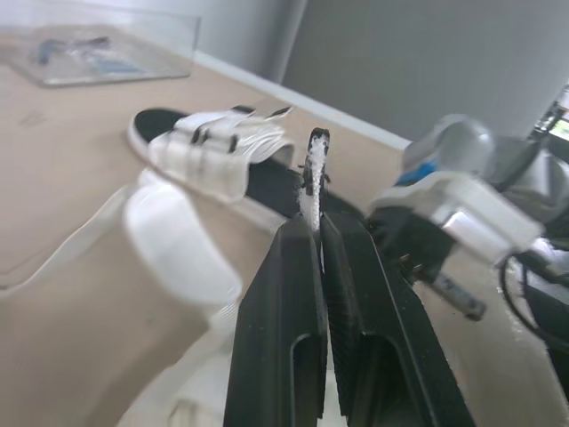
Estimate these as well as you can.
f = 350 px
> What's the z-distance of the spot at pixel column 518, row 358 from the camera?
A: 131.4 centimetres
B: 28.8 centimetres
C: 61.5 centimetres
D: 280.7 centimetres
B
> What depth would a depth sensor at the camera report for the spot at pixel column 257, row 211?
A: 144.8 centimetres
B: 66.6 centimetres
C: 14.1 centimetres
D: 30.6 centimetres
D
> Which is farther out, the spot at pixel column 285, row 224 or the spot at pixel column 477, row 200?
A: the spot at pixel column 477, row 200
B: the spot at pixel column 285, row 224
A
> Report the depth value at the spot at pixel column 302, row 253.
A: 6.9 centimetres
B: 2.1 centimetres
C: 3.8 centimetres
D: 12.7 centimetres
A
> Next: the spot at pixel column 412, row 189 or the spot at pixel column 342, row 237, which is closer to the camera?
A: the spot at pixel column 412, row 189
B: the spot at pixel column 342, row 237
B
